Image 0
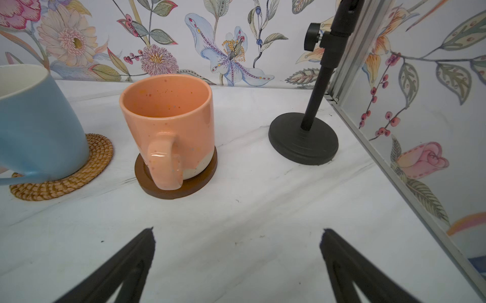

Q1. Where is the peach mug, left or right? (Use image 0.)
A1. Left

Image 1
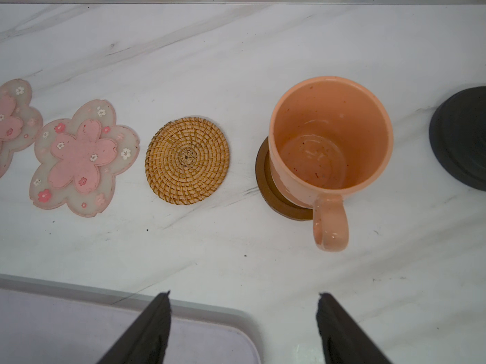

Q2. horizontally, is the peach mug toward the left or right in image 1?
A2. Right

